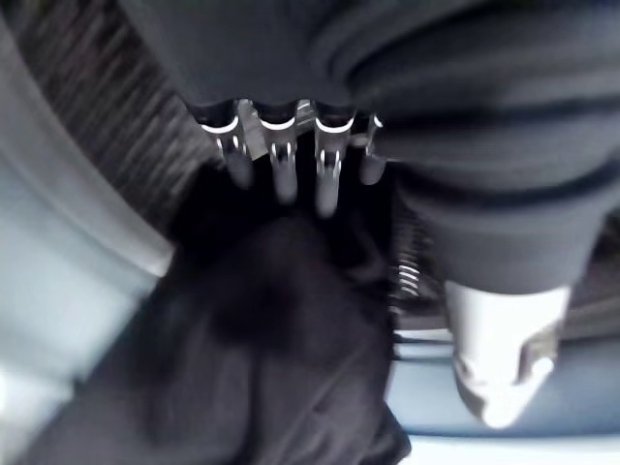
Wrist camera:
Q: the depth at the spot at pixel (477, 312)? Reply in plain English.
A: The spot at pixel (477, 312) lies at roughly 10.2 cm from the camera.
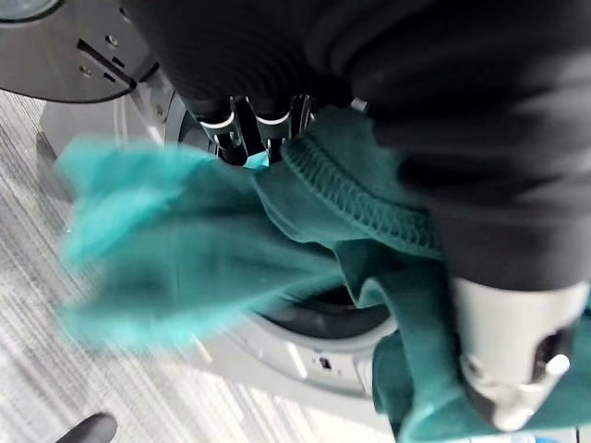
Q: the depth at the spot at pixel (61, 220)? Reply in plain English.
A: The spot at pixel (61, 220) lies at roughly 49.4 cm from the camera.
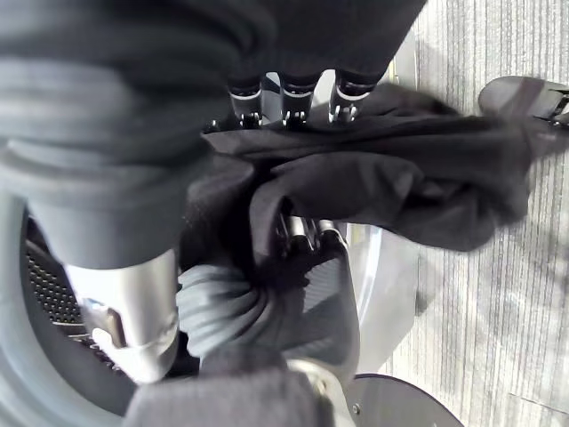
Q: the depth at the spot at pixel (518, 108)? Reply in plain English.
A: The spot at pixel (518, 108) lies at roughly 42.2 cm from the camera.
